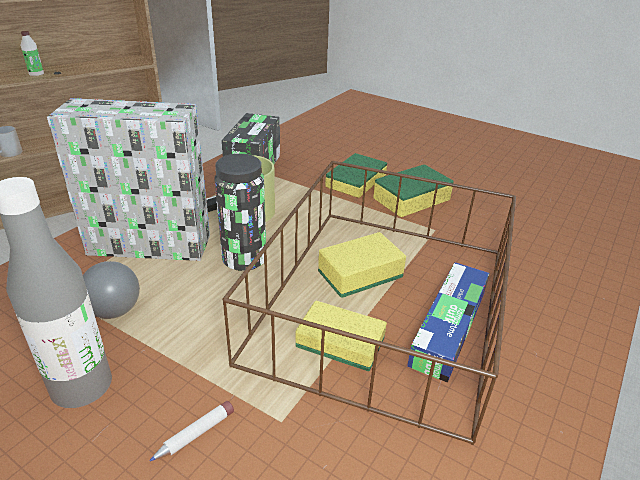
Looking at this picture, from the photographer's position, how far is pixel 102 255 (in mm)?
707

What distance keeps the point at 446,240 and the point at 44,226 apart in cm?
53.1

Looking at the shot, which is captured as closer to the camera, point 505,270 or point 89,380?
point 89,380

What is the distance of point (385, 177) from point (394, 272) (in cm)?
22.5

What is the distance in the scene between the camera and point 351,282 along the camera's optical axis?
2.117 feet

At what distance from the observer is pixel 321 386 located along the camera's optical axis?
520 millimetres

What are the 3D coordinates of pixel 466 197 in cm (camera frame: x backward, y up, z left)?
(-87.7, 7.2, -24.9)

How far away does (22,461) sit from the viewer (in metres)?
0.460

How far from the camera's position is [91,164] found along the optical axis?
24.71 inches

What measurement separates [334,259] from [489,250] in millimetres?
240

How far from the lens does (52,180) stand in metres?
2.594

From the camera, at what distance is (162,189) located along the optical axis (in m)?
0.644

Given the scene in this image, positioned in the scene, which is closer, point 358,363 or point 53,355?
point 53,355

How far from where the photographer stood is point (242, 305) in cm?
49.4

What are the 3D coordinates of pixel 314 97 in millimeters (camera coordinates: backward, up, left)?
(-4001, 1103, 43)

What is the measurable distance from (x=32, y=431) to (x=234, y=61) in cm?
387.0

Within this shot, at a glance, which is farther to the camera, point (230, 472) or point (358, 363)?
point (358, 363)
